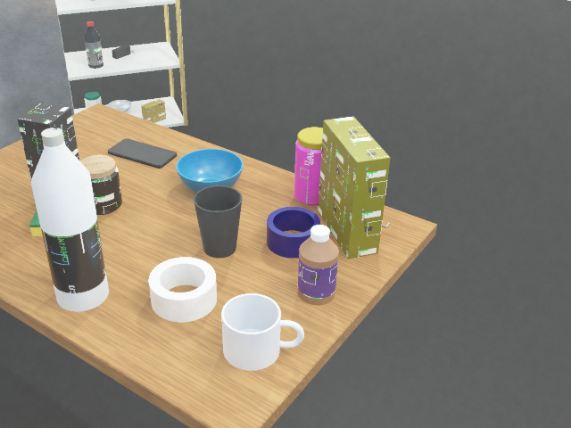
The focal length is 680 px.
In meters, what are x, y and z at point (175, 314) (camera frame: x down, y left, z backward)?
(0.163, 0.178, -1.092)

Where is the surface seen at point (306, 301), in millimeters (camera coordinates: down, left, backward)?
(148, -35, -1147)

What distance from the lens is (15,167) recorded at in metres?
1.50

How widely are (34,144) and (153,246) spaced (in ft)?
0.97

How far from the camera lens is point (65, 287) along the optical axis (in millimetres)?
1087

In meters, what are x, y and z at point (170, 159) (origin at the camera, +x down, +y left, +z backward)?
(-0.124, 0.260, -1.529)

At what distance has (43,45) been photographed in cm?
209.3

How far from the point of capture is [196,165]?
4.809 feet

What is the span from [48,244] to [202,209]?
266 mm

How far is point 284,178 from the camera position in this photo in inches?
58.26

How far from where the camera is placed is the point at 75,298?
3.605ft

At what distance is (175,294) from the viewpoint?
108.5 centimetres

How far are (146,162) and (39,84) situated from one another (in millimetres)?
865

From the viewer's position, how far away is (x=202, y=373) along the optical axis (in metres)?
1.01

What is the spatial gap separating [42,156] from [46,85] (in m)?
1.29

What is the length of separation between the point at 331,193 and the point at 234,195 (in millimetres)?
185

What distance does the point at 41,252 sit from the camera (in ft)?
4.08

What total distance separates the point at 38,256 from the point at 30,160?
191mm
